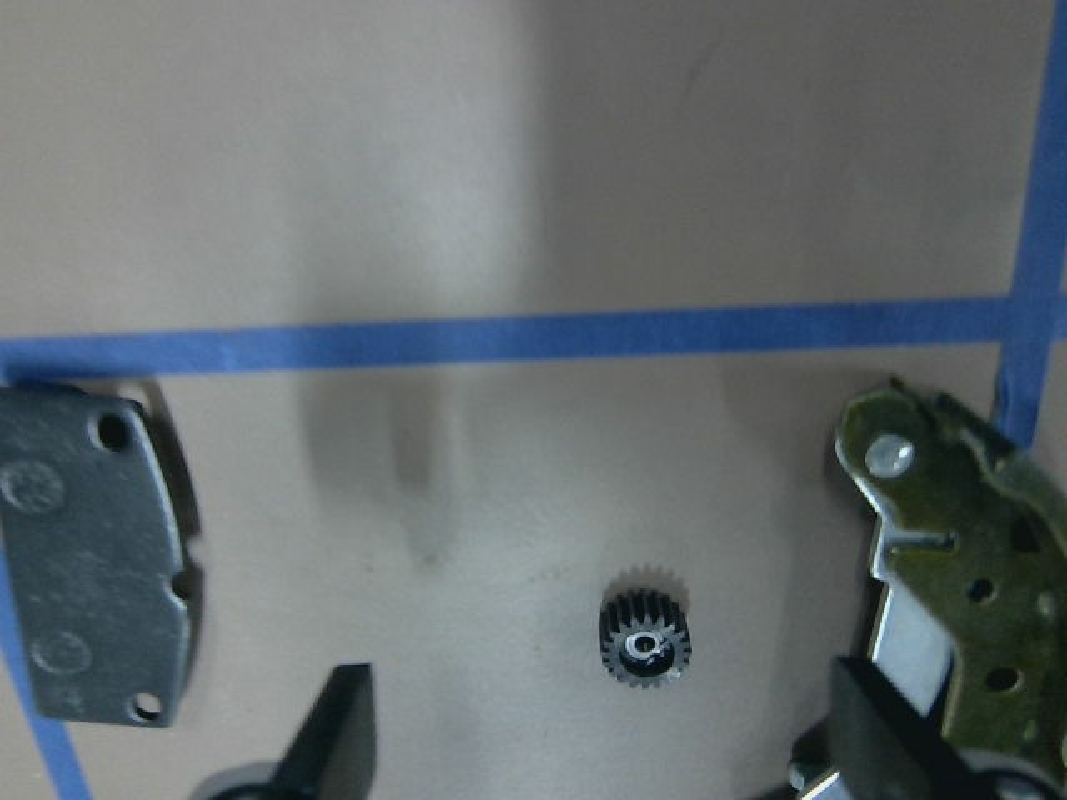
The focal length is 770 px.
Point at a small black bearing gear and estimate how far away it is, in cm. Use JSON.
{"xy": [646, 649], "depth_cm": 18.4}
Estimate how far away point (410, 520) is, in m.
0.179
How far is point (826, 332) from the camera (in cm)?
16.1
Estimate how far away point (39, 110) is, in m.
0.146
